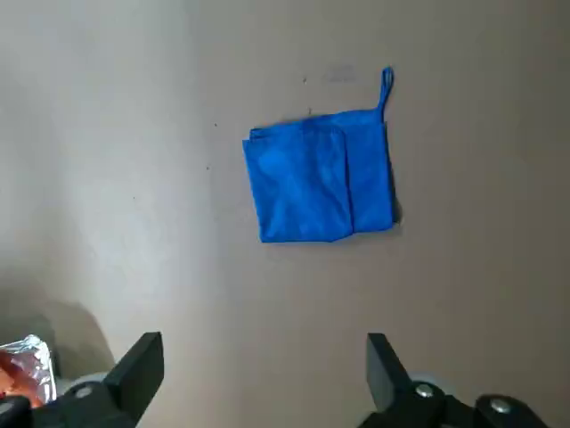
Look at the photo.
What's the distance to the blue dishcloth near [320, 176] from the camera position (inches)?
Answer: It's roughly 16.4 in from the lens.
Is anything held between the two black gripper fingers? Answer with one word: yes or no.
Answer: No
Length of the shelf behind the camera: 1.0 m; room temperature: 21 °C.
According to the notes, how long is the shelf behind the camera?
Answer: The shelf behind the camera is 1.0 m long.
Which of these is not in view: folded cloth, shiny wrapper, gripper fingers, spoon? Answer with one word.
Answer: Spoon
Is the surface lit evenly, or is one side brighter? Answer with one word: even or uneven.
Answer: Uneven
